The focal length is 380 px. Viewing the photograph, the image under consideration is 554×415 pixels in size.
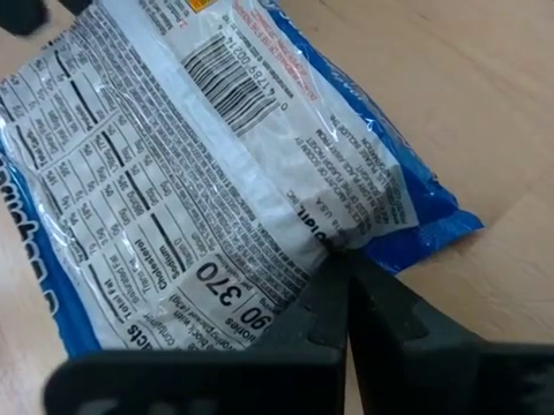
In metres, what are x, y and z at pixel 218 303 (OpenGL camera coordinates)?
(-0.015, -0.026, -0.103)

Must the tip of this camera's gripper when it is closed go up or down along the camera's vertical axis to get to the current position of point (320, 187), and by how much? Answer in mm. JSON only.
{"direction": "up", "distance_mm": 24}

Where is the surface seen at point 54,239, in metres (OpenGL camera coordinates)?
(-0.066, -0.010, -0.118)

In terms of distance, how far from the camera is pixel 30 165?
5.02 inches

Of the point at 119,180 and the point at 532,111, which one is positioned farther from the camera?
the point at 119,180

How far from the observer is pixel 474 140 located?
0.09 m

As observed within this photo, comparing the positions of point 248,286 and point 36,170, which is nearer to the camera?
point 248,286

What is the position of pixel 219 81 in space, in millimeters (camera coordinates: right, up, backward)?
(-17, 38, -115)

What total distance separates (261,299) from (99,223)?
54 millimetres

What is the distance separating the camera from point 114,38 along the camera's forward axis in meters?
0.13

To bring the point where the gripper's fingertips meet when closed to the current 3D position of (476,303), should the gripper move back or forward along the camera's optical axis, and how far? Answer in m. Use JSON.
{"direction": "back", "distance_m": 0.023}

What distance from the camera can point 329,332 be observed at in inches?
2.38

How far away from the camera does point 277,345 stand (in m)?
0.06

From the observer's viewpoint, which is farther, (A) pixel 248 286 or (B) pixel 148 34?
(B) pixel 148 34

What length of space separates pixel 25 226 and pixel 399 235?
112mm

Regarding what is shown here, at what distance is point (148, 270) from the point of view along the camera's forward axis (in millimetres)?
108

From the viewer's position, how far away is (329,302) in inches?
2.82

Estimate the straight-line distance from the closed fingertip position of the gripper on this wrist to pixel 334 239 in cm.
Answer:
1.2

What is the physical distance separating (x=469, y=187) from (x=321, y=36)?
6.4 cm

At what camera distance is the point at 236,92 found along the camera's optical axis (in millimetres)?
113

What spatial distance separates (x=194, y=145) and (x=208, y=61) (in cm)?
2.7

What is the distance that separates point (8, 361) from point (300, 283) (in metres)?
0.10

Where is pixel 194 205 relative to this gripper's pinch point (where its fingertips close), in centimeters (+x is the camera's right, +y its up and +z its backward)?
(-4.3, 1.9, 0.0)

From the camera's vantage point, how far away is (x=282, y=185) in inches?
4.10

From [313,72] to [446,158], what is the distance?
45 mm
